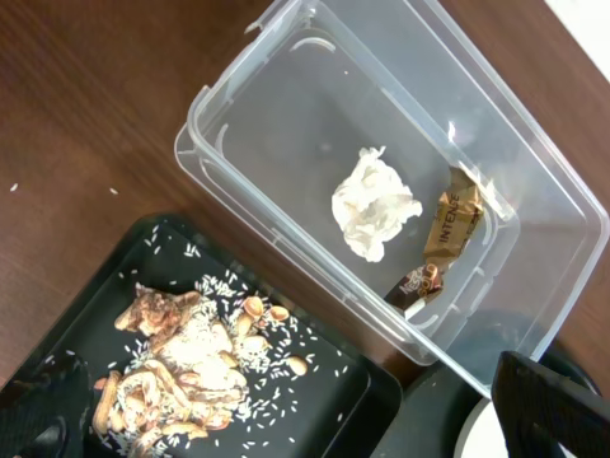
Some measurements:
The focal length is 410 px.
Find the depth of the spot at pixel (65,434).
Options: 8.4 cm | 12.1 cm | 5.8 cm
8.4 cm
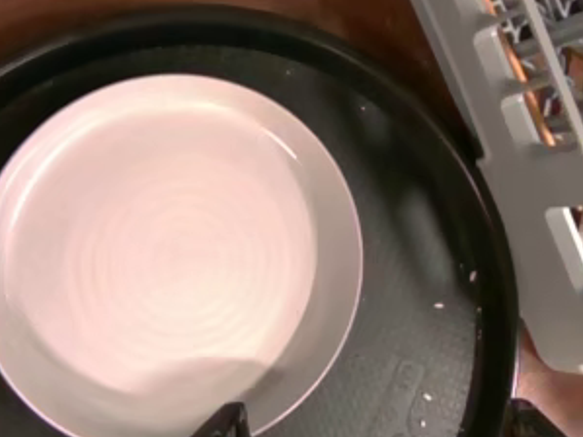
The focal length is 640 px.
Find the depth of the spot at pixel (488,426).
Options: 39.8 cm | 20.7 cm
39.8 cm
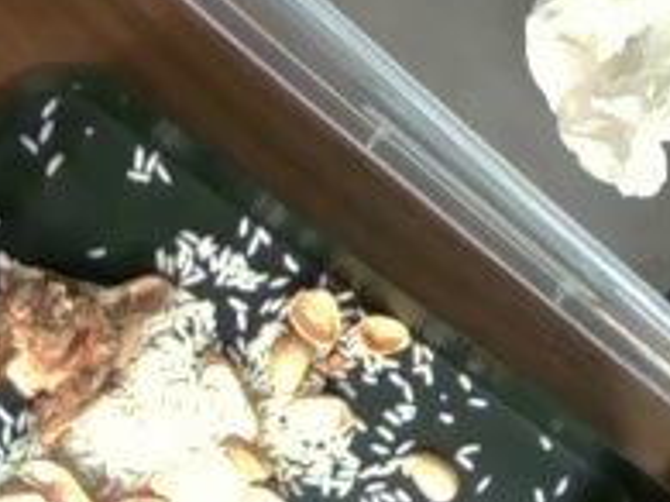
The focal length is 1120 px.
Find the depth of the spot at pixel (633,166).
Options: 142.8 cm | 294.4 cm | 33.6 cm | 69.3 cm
33.6 cm
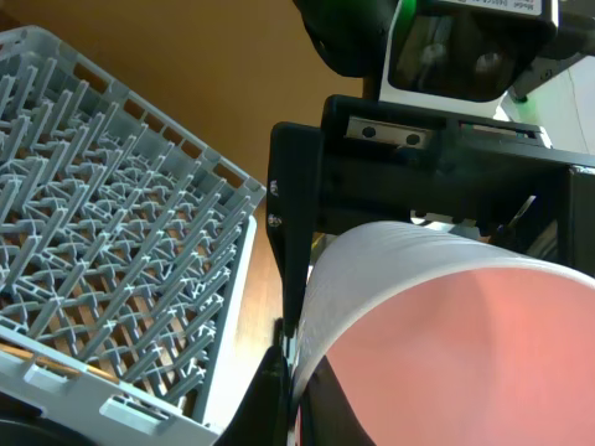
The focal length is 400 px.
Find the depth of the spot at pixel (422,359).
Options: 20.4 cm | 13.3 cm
13.3 cm
